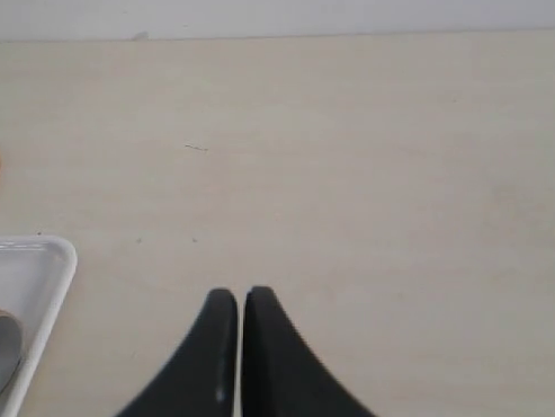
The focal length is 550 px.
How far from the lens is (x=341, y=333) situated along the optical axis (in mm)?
332

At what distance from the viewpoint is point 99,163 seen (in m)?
0.476

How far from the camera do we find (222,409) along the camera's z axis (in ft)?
0.242

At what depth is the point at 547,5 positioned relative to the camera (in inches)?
24.39

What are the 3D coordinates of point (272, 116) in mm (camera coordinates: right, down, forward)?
(-4, -88, 525)

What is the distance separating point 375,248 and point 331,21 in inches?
14.23

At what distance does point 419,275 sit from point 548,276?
0.254 ft

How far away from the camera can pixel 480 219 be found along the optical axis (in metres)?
0.404

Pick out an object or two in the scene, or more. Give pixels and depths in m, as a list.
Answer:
- tray (44,282): 0.368 m

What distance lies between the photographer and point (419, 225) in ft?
1.312

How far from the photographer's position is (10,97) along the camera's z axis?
57.9cm

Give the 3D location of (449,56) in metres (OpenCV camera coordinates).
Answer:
(0.185, -0.164, 0.606)

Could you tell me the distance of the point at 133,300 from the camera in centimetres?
35.6

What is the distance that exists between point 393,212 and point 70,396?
24.6cm

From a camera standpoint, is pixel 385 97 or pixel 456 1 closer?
pixel 385 97

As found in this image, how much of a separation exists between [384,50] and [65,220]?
397 millimetres

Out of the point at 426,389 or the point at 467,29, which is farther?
the point at 467,29

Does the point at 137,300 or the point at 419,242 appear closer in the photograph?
the point at 137,300
